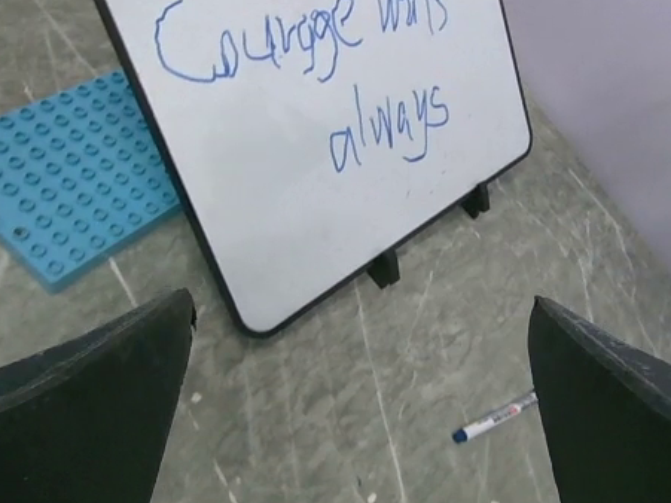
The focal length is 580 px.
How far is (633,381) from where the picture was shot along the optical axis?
8.8cm

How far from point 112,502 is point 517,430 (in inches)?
17.44

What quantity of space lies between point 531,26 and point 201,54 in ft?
1.894

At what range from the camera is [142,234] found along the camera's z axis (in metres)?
0.443

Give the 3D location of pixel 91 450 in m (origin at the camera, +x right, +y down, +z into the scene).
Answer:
(-0.041, 0.034, 0.102)

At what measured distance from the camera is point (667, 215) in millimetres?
725

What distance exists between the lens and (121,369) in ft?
0.369

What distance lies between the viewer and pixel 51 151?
434 mm

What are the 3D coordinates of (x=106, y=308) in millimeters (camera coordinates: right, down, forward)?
(-156, 39, 412)

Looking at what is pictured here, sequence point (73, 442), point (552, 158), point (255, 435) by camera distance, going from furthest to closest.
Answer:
point (552, 158)
point (255, 435)
point (73, 442)

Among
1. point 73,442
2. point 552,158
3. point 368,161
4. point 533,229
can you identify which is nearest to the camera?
point 73,442

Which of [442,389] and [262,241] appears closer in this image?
[262,241]

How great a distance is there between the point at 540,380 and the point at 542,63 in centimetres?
76.3

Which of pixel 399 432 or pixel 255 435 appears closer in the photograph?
pixel 255 435

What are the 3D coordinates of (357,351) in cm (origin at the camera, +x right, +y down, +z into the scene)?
(1.9, 8.1, 47.1)

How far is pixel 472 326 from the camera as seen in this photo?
0.531 meters

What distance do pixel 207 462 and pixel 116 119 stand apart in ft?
0.876

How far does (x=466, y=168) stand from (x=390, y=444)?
0.276 metres

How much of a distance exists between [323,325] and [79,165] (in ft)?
0.712

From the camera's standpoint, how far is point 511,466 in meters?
0.472

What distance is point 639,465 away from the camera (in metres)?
0.082

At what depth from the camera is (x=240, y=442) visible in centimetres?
40.1

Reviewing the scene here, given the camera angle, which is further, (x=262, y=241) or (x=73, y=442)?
(x=262, y=241)
